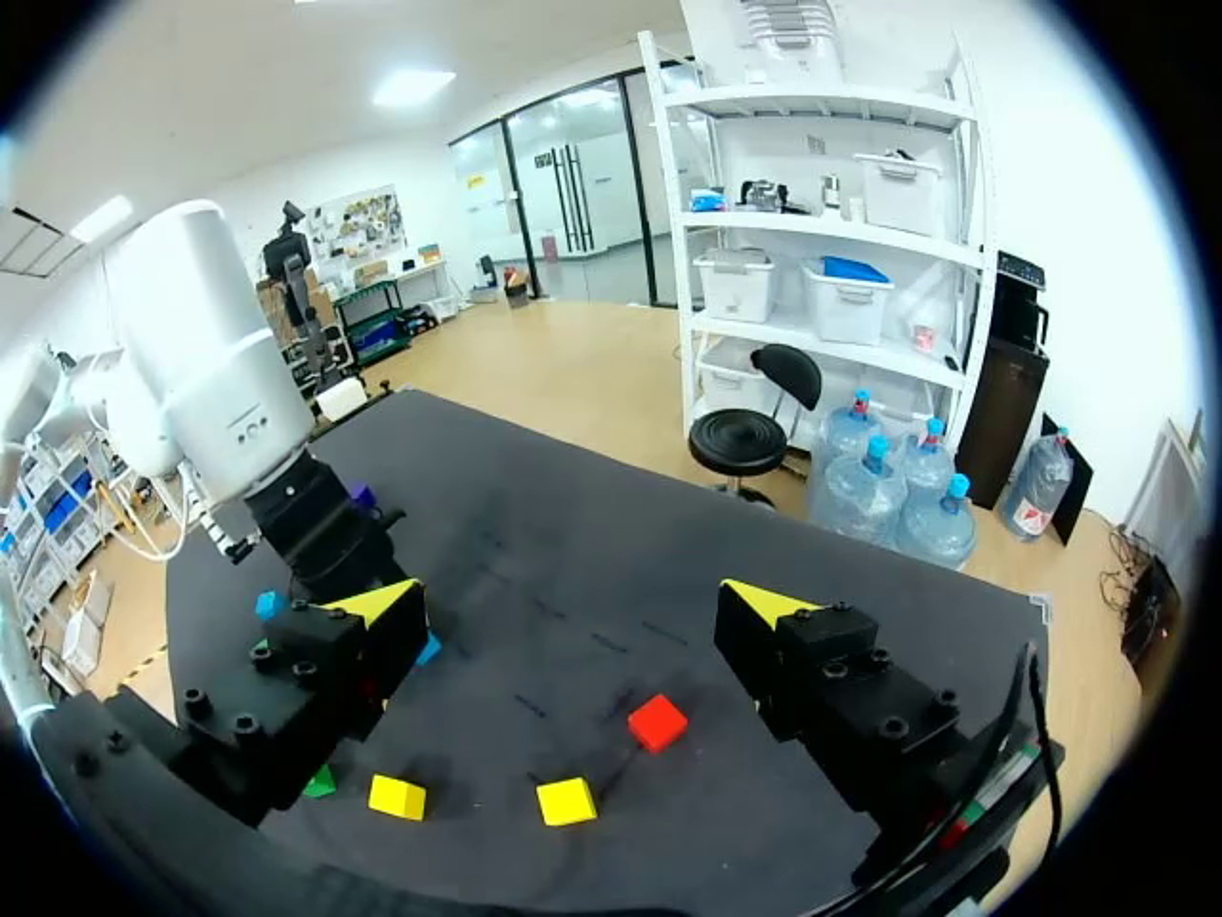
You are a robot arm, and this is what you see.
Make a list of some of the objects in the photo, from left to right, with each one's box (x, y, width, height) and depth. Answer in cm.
- blue cube: [256, 590, 32, 31]; 33.3 cm
- red cube: [628, 693, 59, 60]; 22.1 cm
- white storage shelf: [682, 210, 301, 59]; 80.9 cm
- black stool: [689, 344, 132, 162]; 112.2 cm
- white storage shelf: [691, 308, 273, 84]; 123.5 cm
- clear plastic storage bin: [693, 248, 82, 75]; 126.5 cm
- clear plastic storage bin: [697, 338, 82, 77]; 147.3 cm
- clear plastic storage bin: [802, 262, 92, 82]; 103.5 cm
- large plastic water bottle: [811, 436, 96, 108]; 85.3 cm
- large plastic water bottle: [815, 390, 65, 80]; 102.2 cm

